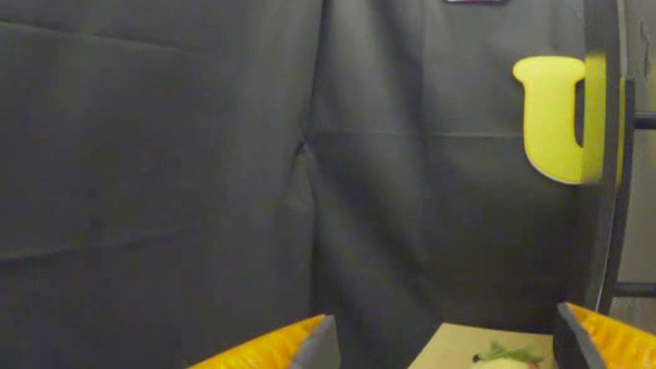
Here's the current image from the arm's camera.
need distance the surface at (357, 213) to the surface at (233, 20) 646 mm
Which one is closer to the lens, the surface at (177, 293) or the surface at (357, 213), in this image? The surface at (177, 293)
Depth of the surface at (233, 20) from the viewer? 786 mm
Is the surface at (412, 216) in excess of 2000 mm from the lens? Write 1 for yes and 0 for no. 0
How far off is the surface at (548, 309) from whoever took this picture? 915 mm
Along the viewing direction, how far away is the surface at (363, 13)? 998 mm
What distance separates the surface at (391, 34) from the camera? 1012 mm
